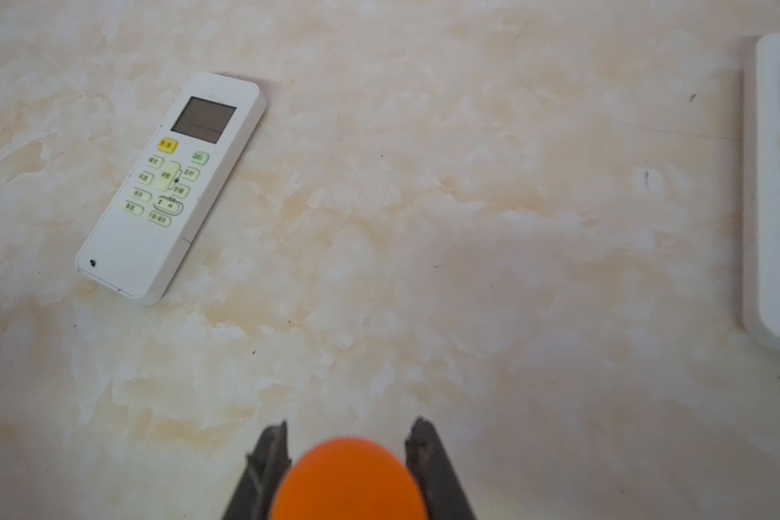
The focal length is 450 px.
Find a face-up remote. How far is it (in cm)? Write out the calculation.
Position in the image: (138, 242)
Endpoints: (111, 288), (235, 79)
Span in the image = √((235 − 111)² + (288 − 79)²) = 243 px
Real span ≈ 13.0 cm
Distance from the camera = focal length × real span / span in the image = 450 × 13.0 / 243 = 24.1 cm
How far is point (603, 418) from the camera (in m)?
0.167
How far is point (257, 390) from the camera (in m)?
0.203
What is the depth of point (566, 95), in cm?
23.1
